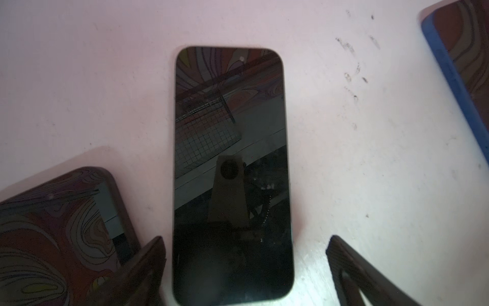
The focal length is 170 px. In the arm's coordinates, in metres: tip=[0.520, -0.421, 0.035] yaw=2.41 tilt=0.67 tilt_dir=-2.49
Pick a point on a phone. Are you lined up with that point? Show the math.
Phone: at (233, 258)
Going straight down, the gripper lands at: (243, 242)
Error right in the picture ≈ -0.006 m
Error up in the picture ≈ -0.008 m
Picture right, in the arm's axes = (cos(yaw), sin(yaw)) = (cos(2.41), sin(2.41)) = (-0.744, 0.668)
Picture up, in the arm's axes = (-sin(yaw), cos(yaw)) = (-0.668, -0.744)
Move = error right × picture right + error up × picture up = -0.006 × (-0.744, 0.668) + (-0.008) × (-0.668, -0.744) = (0.010, 0.002) m
Target = tip + move = (0.520, -0.421) + (0.010, 0.002) = (0.530, -0.419) m
Length of the move = √(0.010² + 0.002²) = 0.010 m
Lined up (within 0.02 m)? 0.010 < 0.02, so yes
